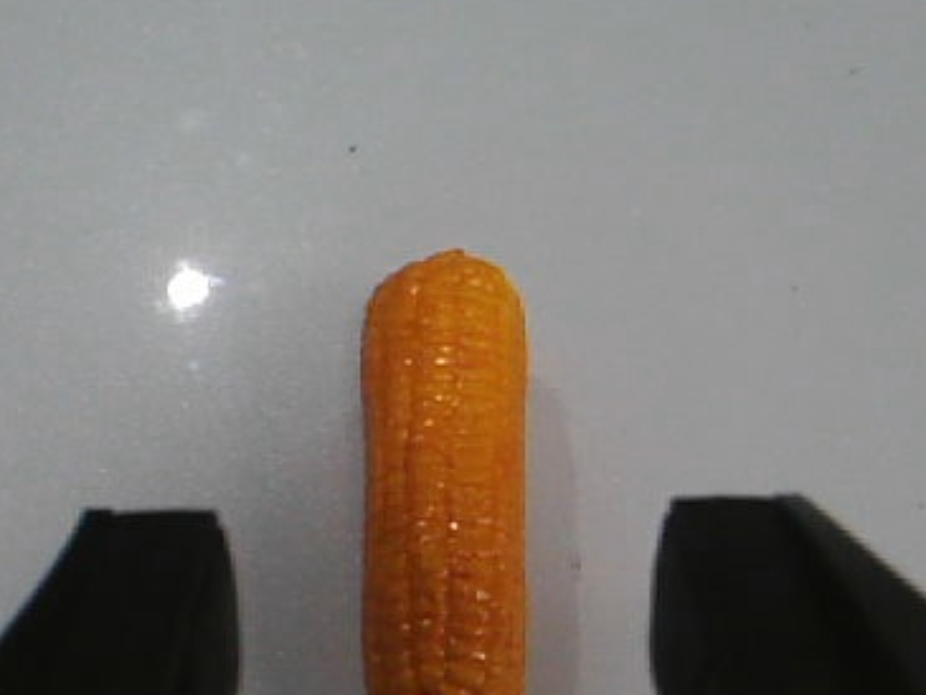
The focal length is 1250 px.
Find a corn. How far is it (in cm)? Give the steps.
Position in the image: (442, 338)
Endpoints: (366, 533), (523, 533)
Size in the image = 523 - 366 = 157 px
Actual size: about 3.7 cm
Distance = focal length * actual size / size in the image = 1250 * 3.7 / 157 = 29.5 cm
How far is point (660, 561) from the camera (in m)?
0.111
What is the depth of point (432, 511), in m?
0.292
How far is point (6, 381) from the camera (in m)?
0.366
